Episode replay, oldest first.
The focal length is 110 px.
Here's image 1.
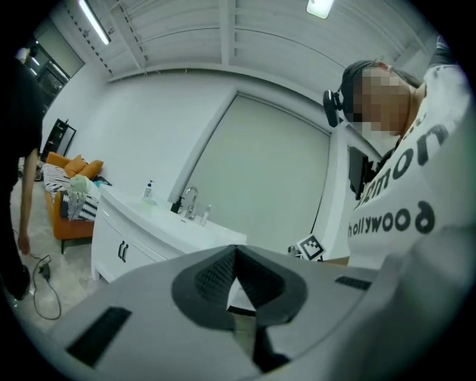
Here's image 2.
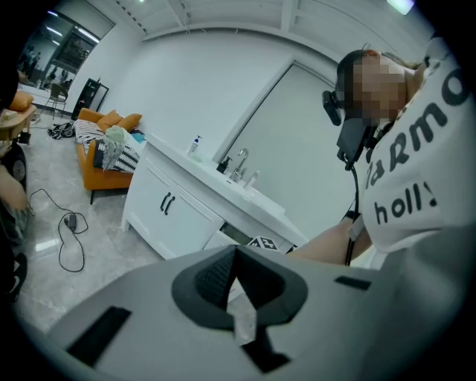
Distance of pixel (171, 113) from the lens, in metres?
1.01

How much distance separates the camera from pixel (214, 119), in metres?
0.94

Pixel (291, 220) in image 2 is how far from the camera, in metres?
1.12

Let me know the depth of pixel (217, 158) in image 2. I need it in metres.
1.06

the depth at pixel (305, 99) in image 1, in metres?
1.22

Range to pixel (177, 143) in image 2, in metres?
1.02

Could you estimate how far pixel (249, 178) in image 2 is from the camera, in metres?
1.13

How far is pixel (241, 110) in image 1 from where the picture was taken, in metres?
1.33

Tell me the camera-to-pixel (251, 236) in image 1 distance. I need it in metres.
1.12

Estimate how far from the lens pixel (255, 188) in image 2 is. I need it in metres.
1.13

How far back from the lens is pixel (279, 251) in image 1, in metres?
1.12

